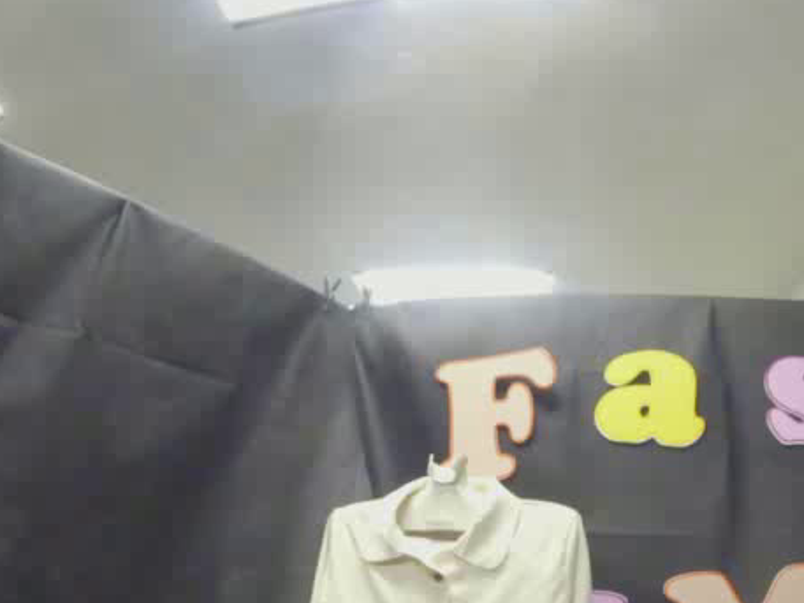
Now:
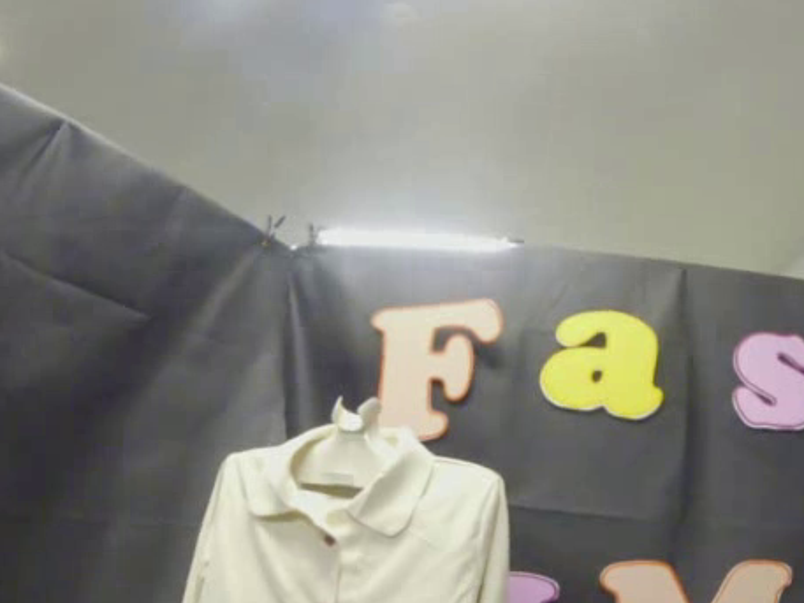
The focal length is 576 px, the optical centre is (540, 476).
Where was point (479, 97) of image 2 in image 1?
[493, 140]
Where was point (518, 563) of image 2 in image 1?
[596, 583]
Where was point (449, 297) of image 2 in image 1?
[504, 348]
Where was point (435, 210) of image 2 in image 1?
[464, 250]
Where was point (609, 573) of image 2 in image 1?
[671, 585]
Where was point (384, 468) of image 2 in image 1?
[479, 513]
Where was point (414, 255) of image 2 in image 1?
[464, 308]
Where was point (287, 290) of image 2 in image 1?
[352, 350]
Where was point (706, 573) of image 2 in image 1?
[755, 578]
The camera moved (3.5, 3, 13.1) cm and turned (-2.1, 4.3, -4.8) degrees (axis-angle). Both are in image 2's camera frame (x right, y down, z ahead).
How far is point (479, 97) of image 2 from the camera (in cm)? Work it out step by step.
Match in image 1: (493, 140)
Lens distortion: too large to triangulate
Depth ≈ 178.8 cm
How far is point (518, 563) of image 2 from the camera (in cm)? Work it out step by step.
Match in image 1: (596, 583)
Lens distortion: too large to triangulate
Depth ≈ 98.9 cm
